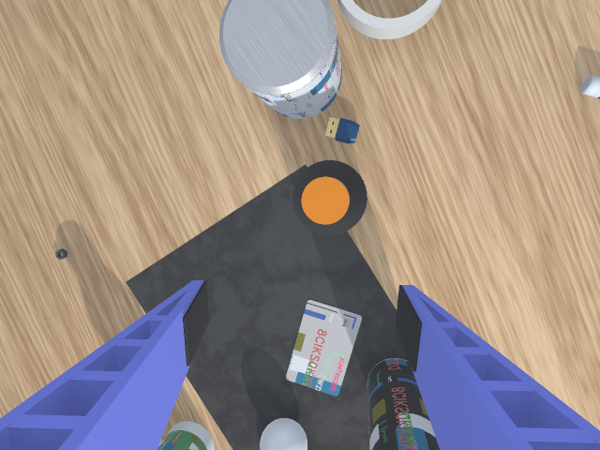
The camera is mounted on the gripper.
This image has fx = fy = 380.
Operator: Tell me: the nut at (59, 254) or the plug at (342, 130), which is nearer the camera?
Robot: the plug
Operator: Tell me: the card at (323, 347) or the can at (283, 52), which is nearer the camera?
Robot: the can
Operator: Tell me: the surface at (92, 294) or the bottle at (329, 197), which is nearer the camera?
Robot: the bottle at (329, 197)
